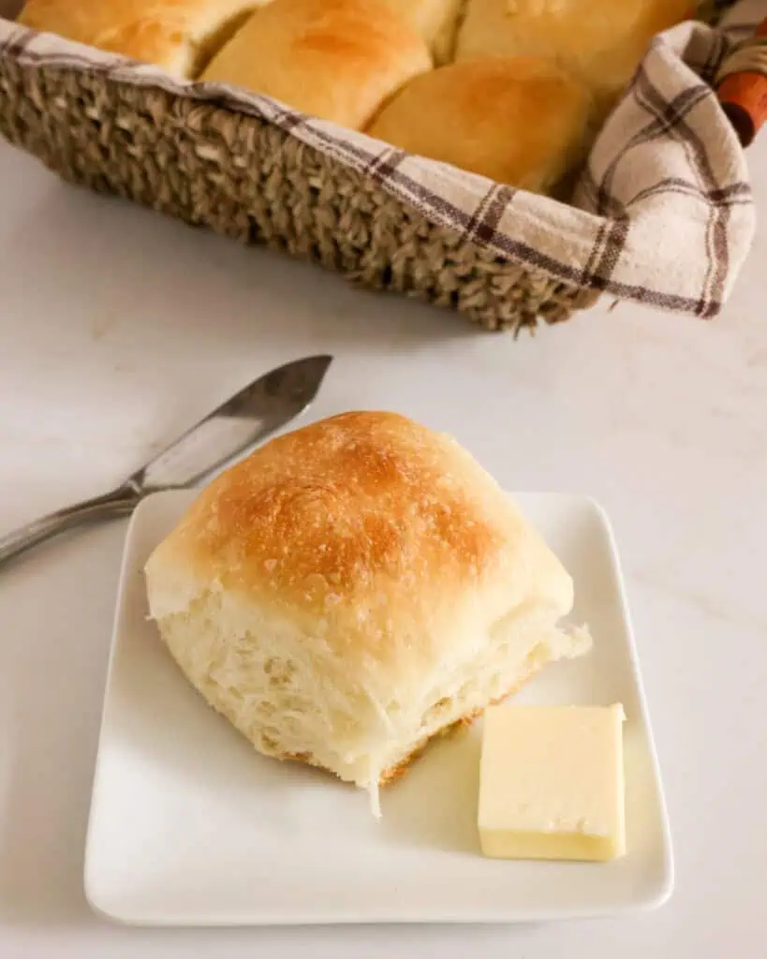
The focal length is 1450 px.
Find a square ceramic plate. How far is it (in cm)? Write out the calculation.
Pixel: (325, 828)
Endpoints: (90, 813), (656, 765)
Size in the image = √((656 - 90)² + (813 - 765)²) = 568 px
Physical size ≈ 13.2 cm
Distance = focal length · physical size / size in the image = 1450 · 13.2 / 568 = 33.7 cm
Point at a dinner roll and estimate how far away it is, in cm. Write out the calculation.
Pixel: (357, 593)
Endpoints: (150, 600), (571, 589)
Size in the image = √((571 - 150)² + (600 - 589)²) = 421 px
Physical size ≈ 10.1 cm
Distance = focal length · physical size / size in the image = 1450 · 10.1 / 421 = 34.8 cm
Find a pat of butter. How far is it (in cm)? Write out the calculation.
Pixel: (552, 784)
Endpoints: (550, 858), (555, 707)
Size in the image = √((555 - 550)² + (858 - 707)²) = 151 px
Physical size ≈ 3.5 cm
Distance = focal length · physical size / size in the image = 1450 · 3.5 / 151 = 33.6 cm
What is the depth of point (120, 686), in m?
0.358
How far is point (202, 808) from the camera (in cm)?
34.0
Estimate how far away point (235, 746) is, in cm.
35.3
